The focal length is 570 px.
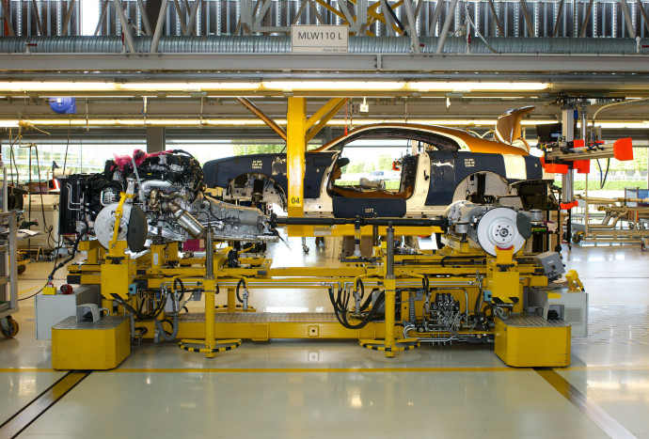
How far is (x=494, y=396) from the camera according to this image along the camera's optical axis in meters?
4.12

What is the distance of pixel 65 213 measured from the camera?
5.52 m

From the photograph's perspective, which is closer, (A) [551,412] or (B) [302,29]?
(A) [551,412]

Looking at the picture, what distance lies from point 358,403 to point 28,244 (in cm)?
1017

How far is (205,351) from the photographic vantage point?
4996 millimetres

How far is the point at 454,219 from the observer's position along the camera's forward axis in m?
5.66

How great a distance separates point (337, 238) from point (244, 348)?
661cm

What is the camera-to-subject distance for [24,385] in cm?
432

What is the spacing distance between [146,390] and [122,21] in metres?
4.00

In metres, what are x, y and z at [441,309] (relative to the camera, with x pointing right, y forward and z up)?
(1.07, 5.23, -0.83)

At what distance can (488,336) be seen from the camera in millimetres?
5332

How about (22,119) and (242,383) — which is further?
(22,119)

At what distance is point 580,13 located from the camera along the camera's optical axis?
13.1m

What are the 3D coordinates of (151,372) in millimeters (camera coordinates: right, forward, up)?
(-1395, 4609, -1240)

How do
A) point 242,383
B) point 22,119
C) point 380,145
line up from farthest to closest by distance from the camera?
point 380,145 → point 22,119 → point 242,383

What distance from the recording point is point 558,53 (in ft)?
21.9

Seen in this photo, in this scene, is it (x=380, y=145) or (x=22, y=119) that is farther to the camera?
(x=380, y=145)

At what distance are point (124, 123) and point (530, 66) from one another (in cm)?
1004

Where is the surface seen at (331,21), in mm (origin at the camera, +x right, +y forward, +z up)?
(164, 13227, 4604)

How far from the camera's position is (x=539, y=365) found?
470cm

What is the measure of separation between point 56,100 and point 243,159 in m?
5.36

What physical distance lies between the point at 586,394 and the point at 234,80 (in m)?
4.87

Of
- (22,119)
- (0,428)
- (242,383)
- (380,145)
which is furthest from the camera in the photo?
(380,145)
